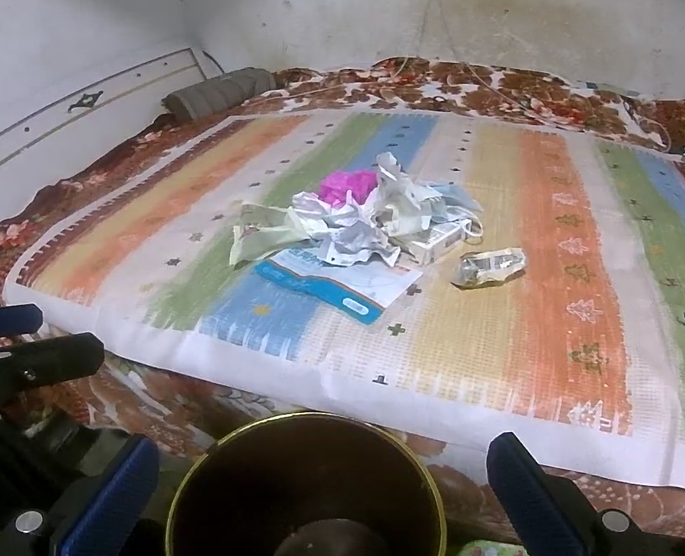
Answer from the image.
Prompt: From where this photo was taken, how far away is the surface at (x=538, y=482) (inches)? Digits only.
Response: 3.1

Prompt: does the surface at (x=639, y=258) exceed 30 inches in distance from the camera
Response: No.

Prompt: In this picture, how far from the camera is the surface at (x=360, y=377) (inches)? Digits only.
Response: 14.2

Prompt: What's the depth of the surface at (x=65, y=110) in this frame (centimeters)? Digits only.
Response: 100.7

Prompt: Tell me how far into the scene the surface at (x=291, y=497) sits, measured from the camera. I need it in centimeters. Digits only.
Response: 47.0

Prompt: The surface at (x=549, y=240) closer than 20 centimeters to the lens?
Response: No.

